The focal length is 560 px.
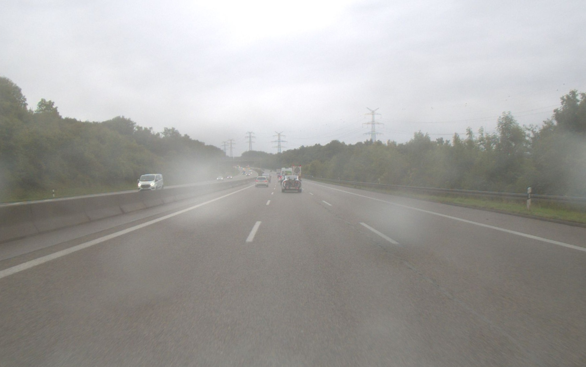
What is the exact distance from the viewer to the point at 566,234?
50.7ft

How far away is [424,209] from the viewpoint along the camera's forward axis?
27.0 meters

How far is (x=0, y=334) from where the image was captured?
542 centimetres

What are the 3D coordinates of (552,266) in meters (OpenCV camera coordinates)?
(4.48, 1.36, 9.82)

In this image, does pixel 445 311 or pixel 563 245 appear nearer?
pixel 445 311

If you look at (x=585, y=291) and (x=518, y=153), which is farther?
(x=518, y=153)

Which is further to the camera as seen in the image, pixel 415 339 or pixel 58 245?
pixel 58 245

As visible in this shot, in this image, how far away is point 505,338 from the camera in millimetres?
5467

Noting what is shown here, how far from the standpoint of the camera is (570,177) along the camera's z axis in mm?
27821

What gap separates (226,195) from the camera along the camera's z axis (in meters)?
44.2

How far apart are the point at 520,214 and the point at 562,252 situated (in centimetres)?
1207

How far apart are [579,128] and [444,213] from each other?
9805 mm

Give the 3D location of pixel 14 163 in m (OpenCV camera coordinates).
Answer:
(-32.04, -2.15, 64.30)

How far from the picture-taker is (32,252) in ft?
37.3

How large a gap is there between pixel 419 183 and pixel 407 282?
5058cm

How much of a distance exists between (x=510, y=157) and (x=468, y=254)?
28057mm

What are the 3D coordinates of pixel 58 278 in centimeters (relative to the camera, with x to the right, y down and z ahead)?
(-353, 136, 843)

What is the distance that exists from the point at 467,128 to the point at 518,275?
1509 inches

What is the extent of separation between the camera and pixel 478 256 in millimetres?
11160

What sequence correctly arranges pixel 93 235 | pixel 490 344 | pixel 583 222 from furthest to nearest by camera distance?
pixel 583 222 > pixel 93 235 > pixel 490 344

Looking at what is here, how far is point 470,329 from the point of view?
5.83 meters

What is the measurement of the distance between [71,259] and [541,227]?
13.8 m

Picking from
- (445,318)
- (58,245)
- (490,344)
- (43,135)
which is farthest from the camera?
(43,135)
